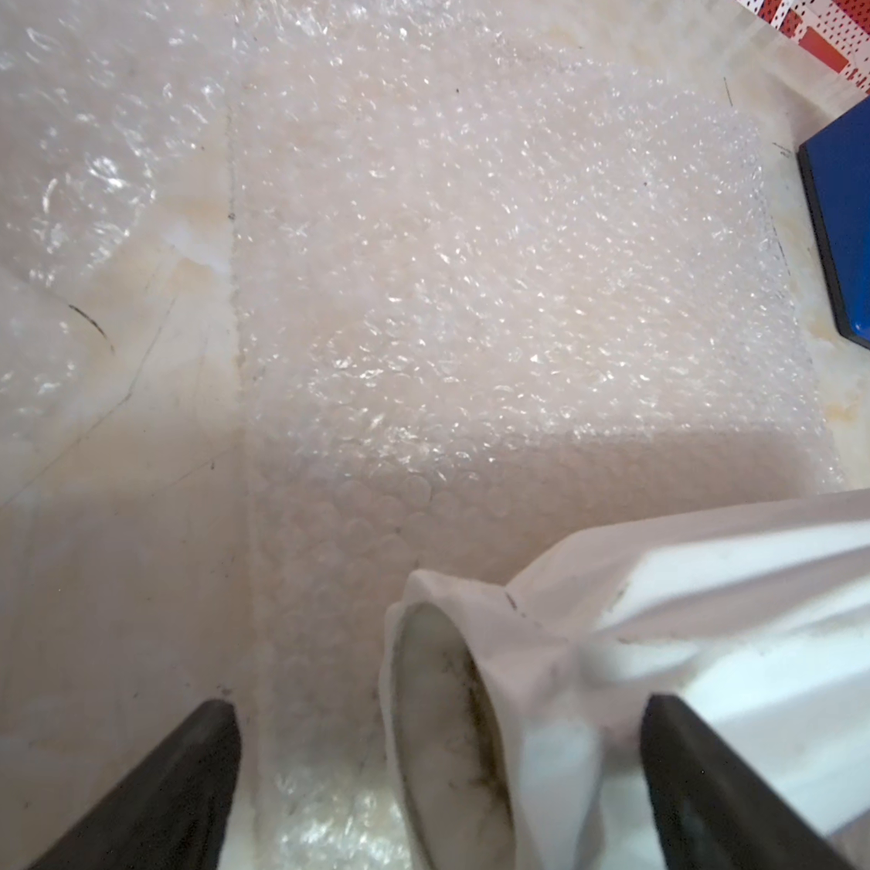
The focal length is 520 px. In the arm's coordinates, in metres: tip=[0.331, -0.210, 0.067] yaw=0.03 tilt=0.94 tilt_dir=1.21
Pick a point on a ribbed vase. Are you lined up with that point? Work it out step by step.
Ribbed vase: pixel (814, 616)
Where the gripper would land if lowered vertically: (341, 701)
Offset right in the image ~ 0.092 m
Offset up in the image ~ 0.019 m
Image right, in the arm's axes = (cos(yaw), sin(yaw)) = (cos(0.03), sin(0.03)) = (1.000, 0.030)
Image up, in the arm's axes = (-sin(yaw), cos(yaw)) = (-0.030, 1.000)
Move = offset right * image right + offset up * image up = 0.092 * (1.000, 0.030) + 0.019 * (-0.030, 1.000) = (0.091, 0.022) m
New position = tip + move = (0.331, -0.210) + (0.091, 0.022) = (0.422, -0.188) m
Length of the move = sqrt(0.091**2 + 0.022**2) = 0.094 m
Lined up (within 0.02 m)? 0.094 >= 0.02, so no
